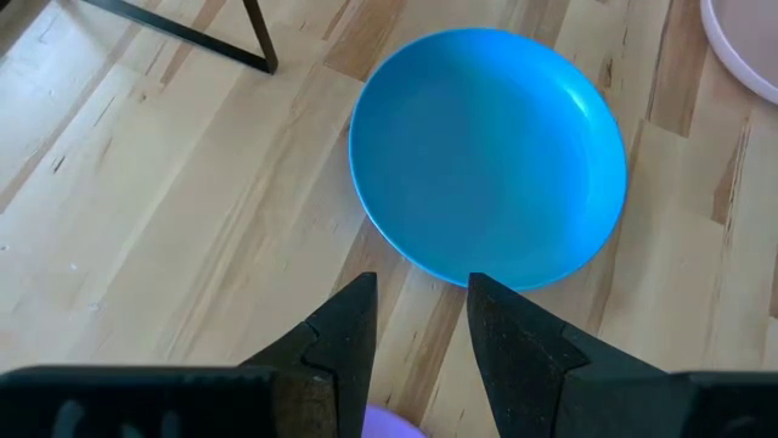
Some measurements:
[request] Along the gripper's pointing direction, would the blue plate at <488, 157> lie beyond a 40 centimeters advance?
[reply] no
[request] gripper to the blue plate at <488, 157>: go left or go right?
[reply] right
